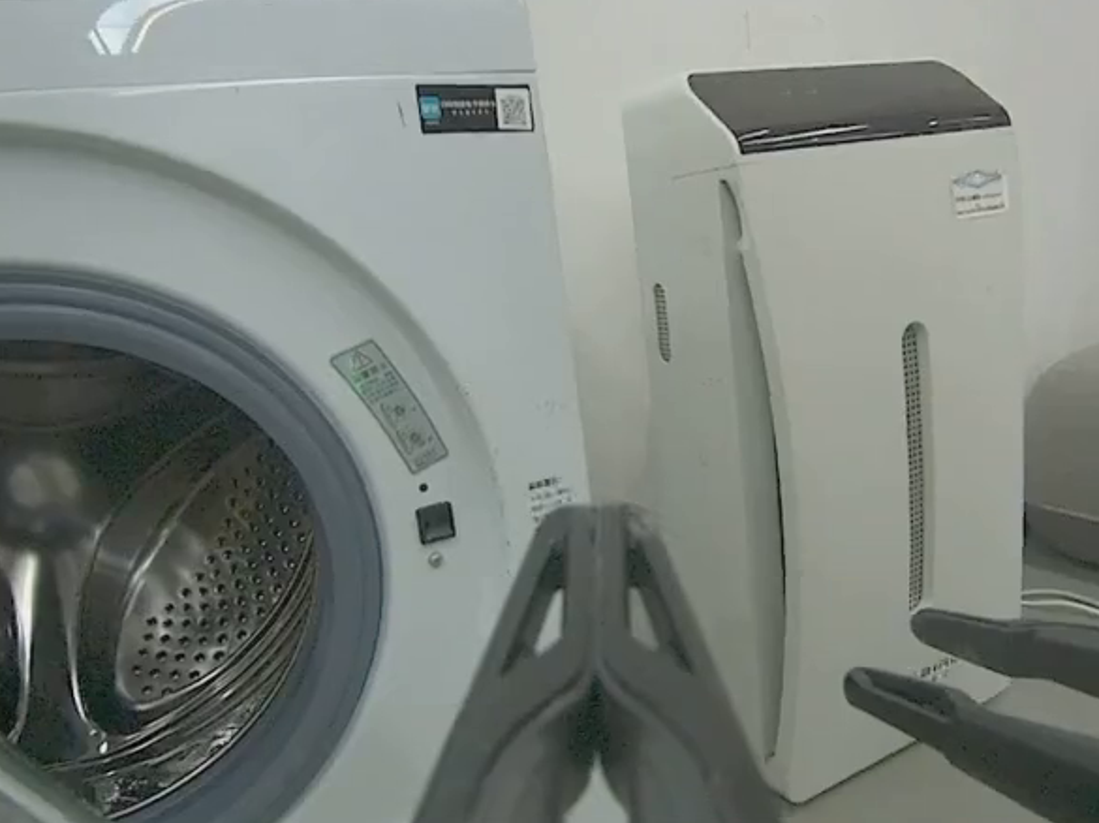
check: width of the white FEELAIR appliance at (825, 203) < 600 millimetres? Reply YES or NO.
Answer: YES
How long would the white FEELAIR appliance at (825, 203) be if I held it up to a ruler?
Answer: 726 millimetres
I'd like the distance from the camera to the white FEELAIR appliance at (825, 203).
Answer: 801 millimetres
